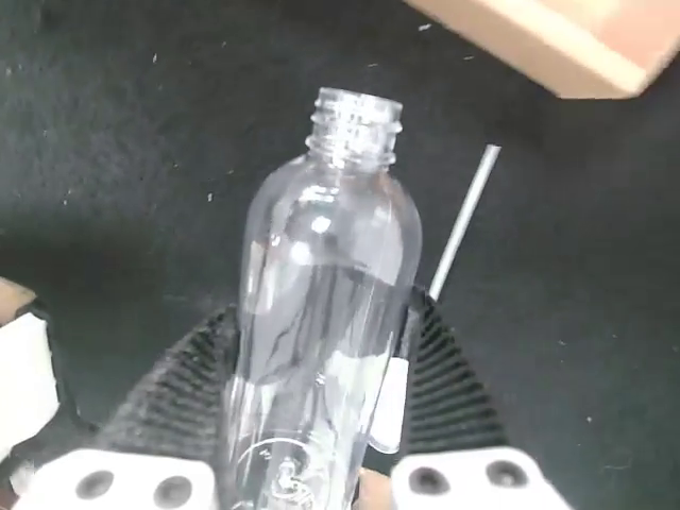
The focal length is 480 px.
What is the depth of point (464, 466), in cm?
7.8
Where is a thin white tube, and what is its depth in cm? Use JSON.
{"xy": [492, 151], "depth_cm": 19.5}
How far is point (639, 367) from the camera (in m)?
0.217
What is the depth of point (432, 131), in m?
0.195
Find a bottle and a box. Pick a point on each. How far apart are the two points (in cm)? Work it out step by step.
Bottle: at (332, 244), depth ~ 10.7 cm
Box: at (584, 48), depth ~ 13.9 cm
Offset across the image ~ 9.2 cm
Depth offset = 13.9 - 10.7 = 3.2 cm
Distance = sqrt(offset across the image**2 + depth offset**2) = sqrt(9.2**2 + 3.2**2) = 9.7 cm
